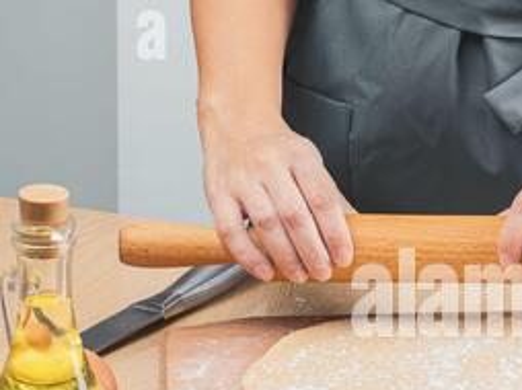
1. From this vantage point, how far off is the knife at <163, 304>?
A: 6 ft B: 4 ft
A
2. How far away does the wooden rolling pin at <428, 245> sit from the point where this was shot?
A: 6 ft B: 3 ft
A
